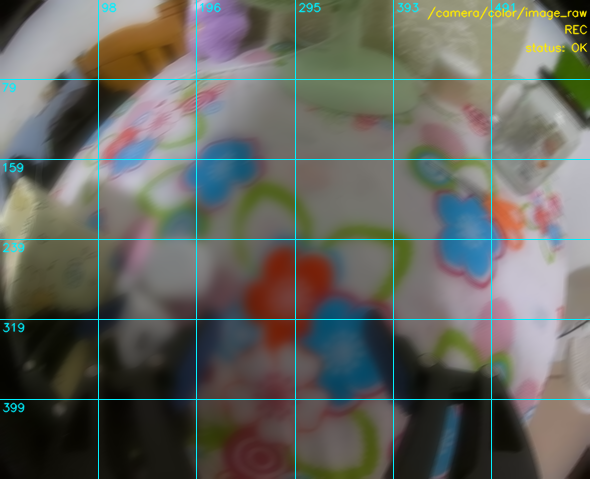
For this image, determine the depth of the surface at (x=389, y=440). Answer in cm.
It's roughly 10.4 cm from the lens.
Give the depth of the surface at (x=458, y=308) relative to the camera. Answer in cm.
Around 13.5 cm.
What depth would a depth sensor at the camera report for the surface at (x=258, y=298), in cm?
Maybe 14.9 cm.
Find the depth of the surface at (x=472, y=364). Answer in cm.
Its depth is about 11.7 cm.
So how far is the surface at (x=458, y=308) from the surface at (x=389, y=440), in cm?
I get 10.6 cm.
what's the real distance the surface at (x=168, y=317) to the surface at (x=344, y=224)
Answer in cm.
Just about 13.5 cm.
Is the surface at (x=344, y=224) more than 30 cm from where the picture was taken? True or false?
False.
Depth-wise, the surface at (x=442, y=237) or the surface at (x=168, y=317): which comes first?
The surface at (x=168, y=317).
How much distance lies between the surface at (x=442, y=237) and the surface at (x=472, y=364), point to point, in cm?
I'd say 10.3 cm.
